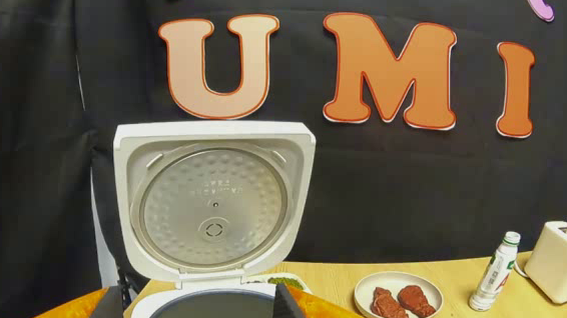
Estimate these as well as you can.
> Which of these two is further from the camera: the surface at (x=249, y=295), the surface at (x=286, y=119)? Answer in a sentence.
Depth comparison of the surface at (x=249, y=295) and the surface at (x=286, y=119): the farther is the surface at (x=286, y=119).
> Which of these two is further from the camera: the surface at (x=60, y=44), the surface at (x=181, y=266)? Answer in a sentence.
Depth comparison of the surface at (x=60, y=44) and the surface at (x=181, y=266): the farther is the surface at (x=60, y=44).
> Which of these two is further from the camera: the surface at (x=79, y=183), the surface at (x=50, y=266)? Answer in a sentence.
Depth comparison of the surface at (x=79, y=183) and the surface at (x=50, y=266): the farther is the surface at (x=79, y=183).
> What depth would a depth sensor at the camera report for the surface at (x=385, y=101), in centimeters? Tell me briefly.
The depth of the surface at (x=385, y=101) is 75.1cm.
> Please give distance of the surface at (x=50, y=266) from the surface at (x=60, y=44). Report lengths in centimeters. Answer in a sentence.
Taking depth into account, the surface at (x=50, y=266) and the surface at (x=60, y=44) are 75.0cm apart.
